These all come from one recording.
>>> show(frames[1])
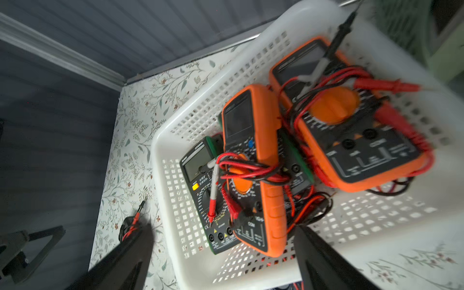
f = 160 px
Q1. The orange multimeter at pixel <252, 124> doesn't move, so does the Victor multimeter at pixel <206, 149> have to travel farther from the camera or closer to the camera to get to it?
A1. Closer

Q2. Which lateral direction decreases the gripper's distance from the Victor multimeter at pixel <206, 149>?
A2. Left

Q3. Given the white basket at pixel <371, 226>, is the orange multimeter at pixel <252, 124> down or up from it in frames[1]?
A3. Up

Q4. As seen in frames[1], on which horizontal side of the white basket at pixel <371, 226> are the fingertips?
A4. Left

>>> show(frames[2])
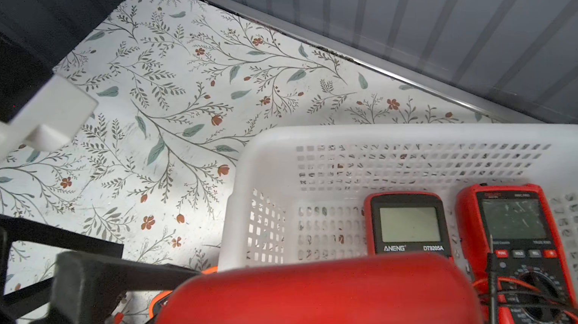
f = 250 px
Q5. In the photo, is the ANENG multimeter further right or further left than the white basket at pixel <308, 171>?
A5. Right

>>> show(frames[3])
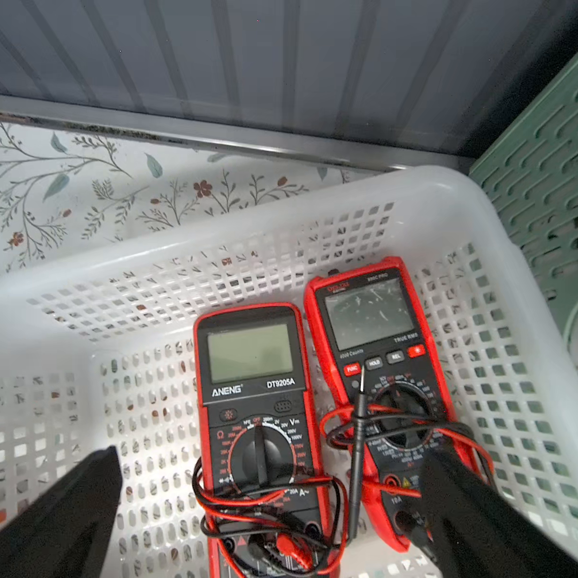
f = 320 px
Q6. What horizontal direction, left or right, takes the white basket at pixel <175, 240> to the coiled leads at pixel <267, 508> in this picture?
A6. Right

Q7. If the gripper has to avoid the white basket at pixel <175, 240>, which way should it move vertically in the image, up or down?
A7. Down

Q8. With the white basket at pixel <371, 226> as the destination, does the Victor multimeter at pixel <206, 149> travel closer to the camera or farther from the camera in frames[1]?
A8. Closer

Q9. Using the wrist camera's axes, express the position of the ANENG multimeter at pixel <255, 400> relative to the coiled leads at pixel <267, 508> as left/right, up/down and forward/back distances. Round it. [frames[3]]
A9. 1 cm left; 6 cm up; 2 cm forward

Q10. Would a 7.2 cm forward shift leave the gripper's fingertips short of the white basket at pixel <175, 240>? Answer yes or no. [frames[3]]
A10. Yes

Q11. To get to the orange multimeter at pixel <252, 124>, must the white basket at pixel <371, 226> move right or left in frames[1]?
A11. Left

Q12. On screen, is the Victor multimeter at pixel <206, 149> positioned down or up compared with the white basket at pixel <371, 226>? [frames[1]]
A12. Up

